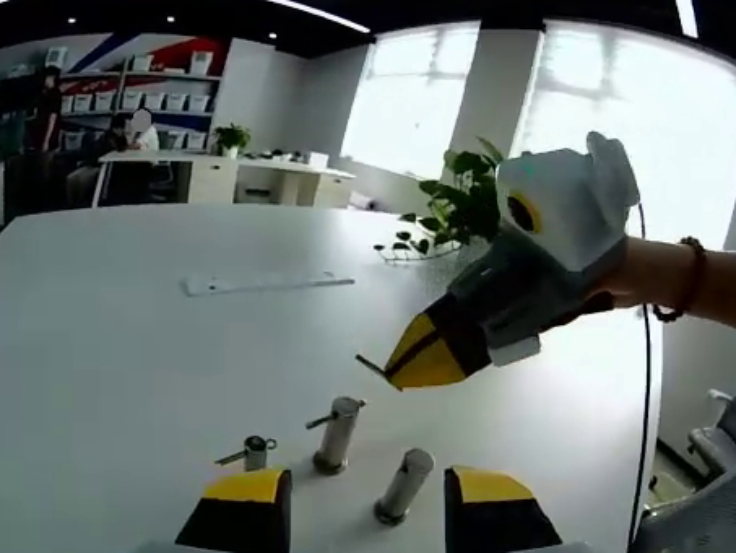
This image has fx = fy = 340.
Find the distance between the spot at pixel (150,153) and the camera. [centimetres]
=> Roughly 268.8 centimetres
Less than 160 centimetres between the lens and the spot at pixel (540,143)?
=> No
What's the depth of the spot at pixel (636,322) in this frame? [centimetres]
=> Roughly 104.9 centimetres
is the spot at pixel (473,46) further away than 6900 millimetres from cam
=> No
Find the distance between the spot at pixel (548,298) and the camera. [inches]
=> Roughly 7.3 inches
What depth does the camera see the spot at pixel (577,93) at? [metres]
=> Roughly 2.073 metres
